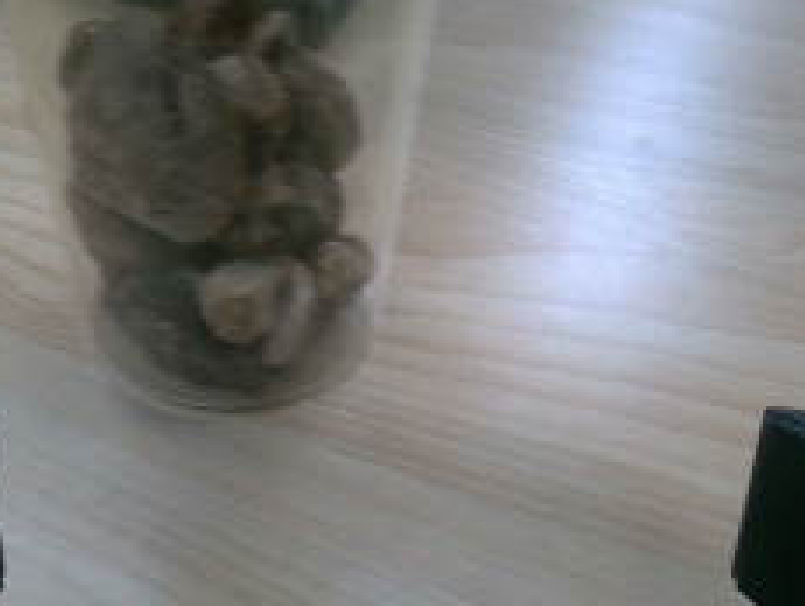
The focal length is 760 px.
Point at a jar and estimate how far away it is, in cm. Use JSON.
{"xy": [225, 75], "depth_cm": 10.4}
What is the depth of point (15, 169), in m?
0.199
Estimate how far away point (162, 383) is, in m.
0.145
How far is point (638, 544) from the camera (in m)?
0.133
